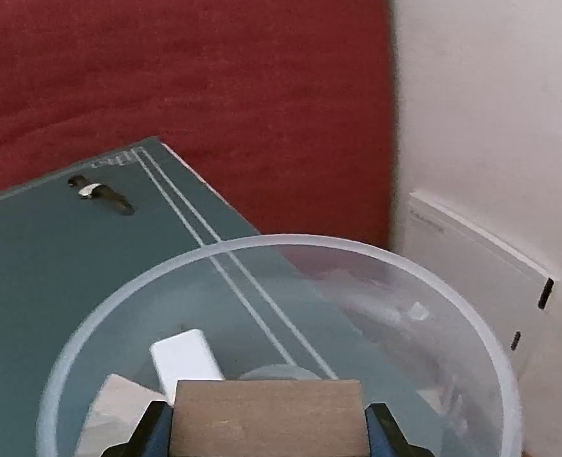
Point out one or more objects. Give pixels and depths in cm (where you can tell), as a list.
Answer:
- clear bowl (490, 358)
- wooden block (268, 429): 10.4 cm

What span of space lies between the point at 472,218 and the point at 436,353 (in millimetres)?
625

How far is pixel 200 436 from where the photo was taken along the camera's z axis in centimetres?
10.1

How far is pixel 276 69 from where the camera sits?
2.245 ft

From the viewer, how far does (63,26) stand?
0.489 metres

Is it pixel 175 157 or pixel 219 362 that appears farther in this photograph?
pixel 175 157

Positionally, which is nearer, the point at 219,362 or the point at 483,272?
the point at 219,362

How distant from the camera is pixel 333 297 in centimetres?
25.1

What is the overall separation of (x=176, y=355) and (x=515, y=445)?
0.540 ft

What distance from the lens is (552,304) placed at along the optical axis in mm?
583

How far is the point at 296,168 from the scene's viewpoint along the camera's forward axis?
2.559 ft

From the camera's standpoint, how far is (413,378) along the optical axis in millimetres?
195

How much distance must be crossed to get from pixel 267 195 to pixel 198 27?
0.345 meters

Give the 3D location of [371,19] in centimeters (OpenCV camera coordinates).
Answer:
(18.6, -44.1, 73.1)

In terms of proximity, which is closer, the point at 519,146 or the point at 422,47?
the point at 519,146

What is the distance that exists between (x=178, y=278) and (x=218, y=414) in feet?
0.469

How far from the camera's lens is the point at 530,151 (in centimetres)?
57.5

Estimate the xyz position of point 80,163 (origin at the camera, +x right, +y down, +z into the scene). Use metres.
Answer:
(-0.315, -0.115, 0.573)
